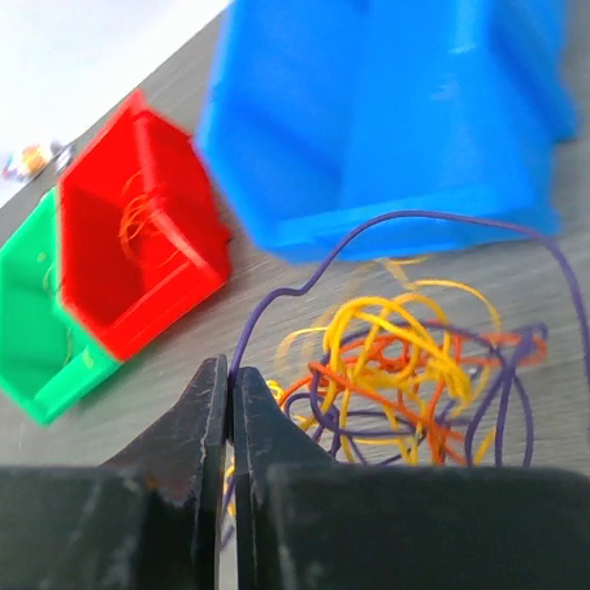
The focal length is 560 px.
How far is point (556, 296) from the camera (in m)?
0.26
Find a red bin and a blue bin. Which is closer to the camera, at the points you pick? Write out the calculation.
Red bin: at (143, 260), depth ≈ 50.8 cm
Blue bin: at (389, 103), depth ≈ 35.7 cm
Depths: 35.7 < 50.8
Answer: blue bin
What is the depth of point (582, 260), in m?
0.25
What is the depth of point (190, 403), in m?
0.11
